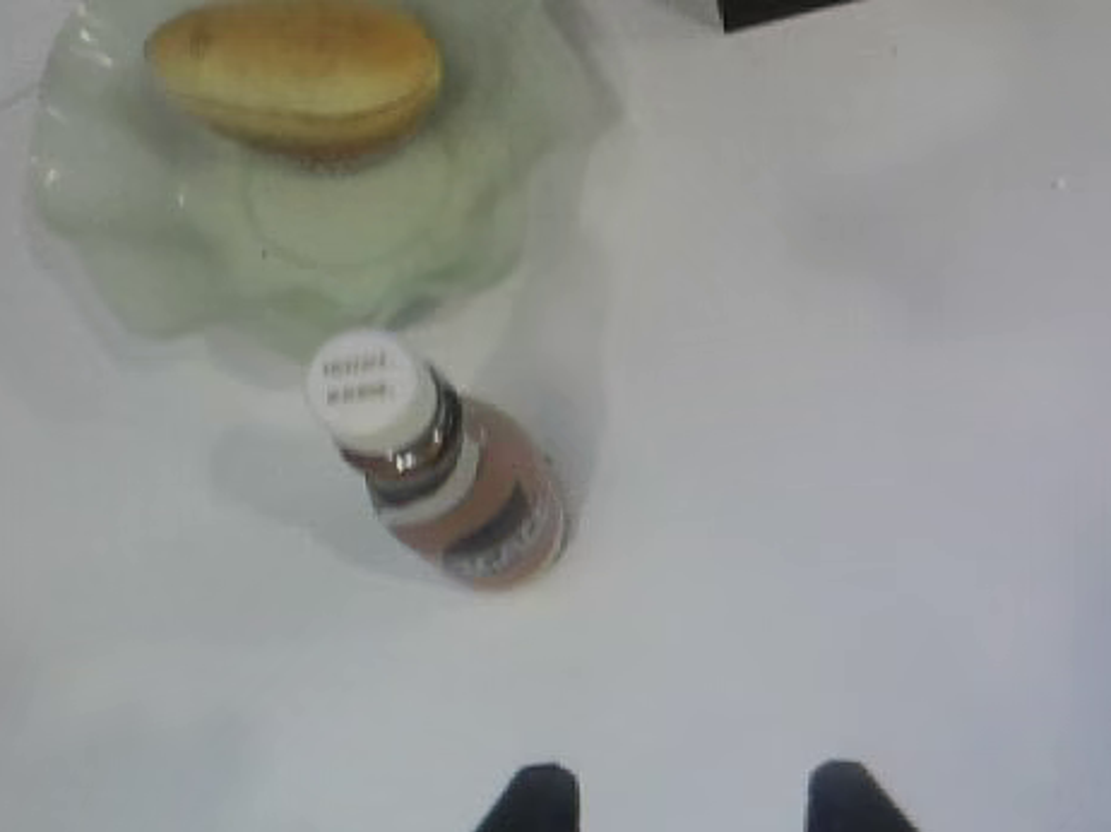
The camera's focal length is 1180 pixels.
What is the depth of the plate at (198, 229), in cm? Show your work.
True size: about 19.1 cm
Edges: (32, 177), (530, 177)
Apparent size = 530 - 32 = 498 px
Distance from the camera = focal length * true size / apparent size = 1180 * 19.1 / 498 = 45.3 cm
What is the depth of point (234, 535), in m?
0.480
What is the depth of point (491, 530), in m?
0.386
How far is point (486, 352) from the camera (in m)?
0.489
